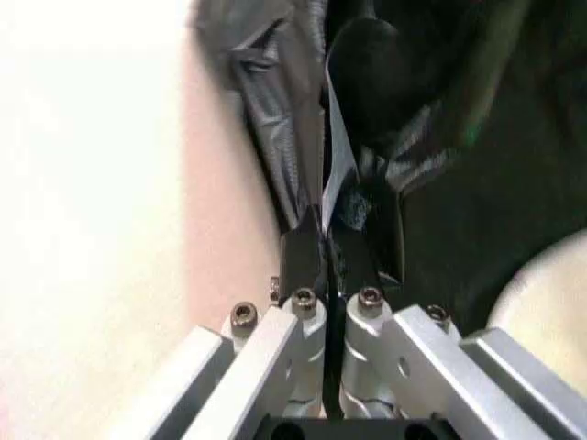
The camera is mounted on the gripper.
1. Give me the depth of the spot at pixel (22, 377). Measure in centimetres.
About 21.2 centimetres.
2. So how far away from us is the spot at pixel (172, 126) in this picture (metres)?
About 0.242 metres.
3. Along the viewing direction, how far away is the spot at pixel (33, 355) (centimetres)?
About 21.4 centimetres.
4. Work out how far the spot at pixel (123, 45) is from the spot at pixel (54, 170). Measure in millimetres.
About 84 millimetres.
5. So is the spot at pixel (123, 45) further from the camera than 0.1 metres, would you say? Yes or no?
Yes.
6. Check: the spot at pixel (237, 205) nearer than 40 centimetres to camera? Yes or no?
Yes.
